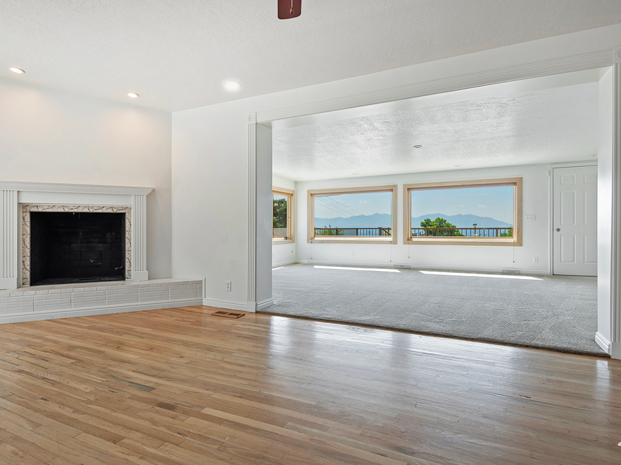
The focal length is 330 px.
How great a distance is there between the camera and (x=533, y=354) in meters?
2.64

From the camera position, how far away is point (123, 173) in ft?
13.6

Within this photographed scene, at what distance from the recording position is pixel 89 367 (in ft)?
7.39

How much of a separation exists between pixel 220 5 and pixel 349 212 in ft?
26.2

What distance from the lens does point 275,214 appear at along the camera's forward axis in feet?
30.3

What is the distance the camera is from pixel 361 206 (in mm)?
10012

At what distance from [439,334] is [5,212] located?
4.67 m

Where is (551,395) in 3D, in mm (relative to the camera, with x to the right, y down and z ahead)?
(1379, 937, 1954)

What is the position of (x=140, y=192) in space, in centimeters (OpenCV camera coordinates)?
(-219, -52, 418)

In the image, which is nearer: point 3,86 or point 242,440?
point 242,440

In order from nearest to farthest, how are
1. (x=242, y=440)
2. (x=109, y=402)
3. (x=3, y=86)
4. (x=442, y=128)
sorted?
(x=242, y=440)
(x=109, y=402)
(x=3, y=86)
(x=442, y=128)

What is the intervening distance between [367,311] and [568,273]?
5.66 metres

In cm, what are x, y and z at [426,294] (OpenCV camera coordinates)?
(171, 92, 499)

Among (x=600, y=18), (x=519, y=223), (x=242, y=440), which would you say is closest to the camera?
(x=242, y=440)

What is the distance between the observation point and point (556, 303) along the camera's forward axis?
4415mm

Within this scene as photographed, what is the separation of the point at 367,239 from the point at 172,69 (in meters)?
6.93

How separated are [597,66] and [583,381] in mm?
2272

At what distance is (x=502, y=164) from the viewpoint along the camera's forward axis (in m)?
7.37

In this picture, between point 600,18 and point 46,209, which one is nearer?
point 600,18

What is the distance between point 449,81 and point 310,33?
1.30 m

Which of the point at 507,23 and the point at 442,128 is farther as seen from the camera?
the point at 442,128

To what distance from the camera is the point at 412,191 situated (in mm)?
8746

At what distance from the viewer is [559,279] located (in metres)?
6.57
